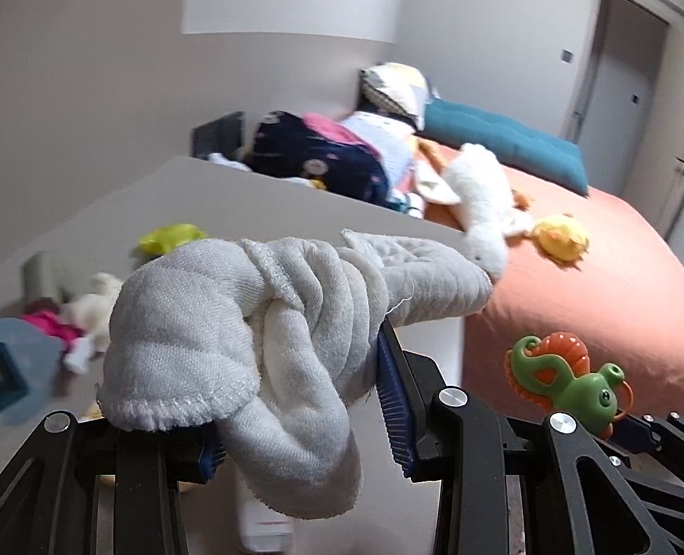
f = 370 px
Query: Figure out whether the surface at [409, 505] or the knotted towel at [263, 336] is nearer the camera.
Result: the knotted towel at [263, 336]
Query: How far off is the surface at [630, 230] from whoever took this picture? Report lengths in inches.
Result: 60.0 in
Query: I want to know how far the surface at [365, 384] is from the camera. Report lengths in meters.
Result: 0.107 m
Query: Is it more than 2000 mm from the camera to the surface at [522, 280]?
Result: no
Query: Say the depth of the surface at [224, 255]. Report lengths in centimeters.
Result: 8.9 cm
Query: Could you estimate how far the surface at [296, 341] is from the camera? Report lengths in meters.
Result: 0.092 m
